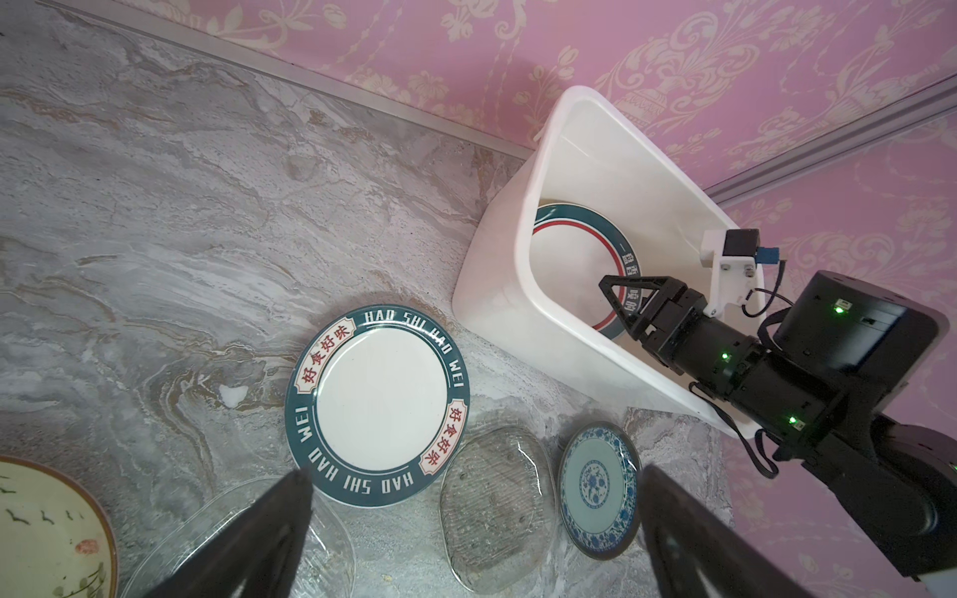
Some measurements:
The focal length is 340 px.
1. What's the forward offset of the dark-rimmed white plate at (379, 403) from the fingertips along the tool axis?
199 mm
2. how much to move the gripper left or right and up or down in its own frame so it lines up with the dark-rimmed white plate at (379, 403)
Left by 99 mm / down by 162 mm
